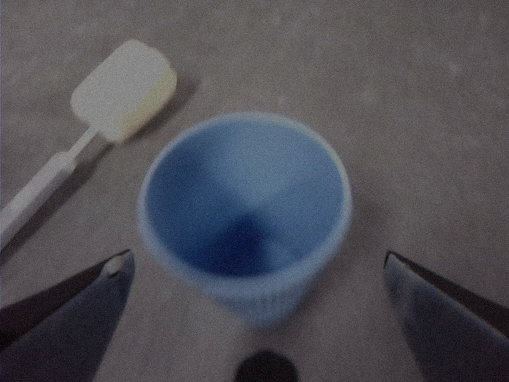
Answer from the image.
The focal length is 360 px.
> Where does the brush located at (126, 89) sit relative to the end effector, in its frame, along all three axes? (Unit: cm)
left: 9.9 cm, then up: 4.5 cm, then forward: 16.1 cm
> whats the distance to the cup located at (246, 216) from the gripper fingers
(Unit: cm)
6.8 cm
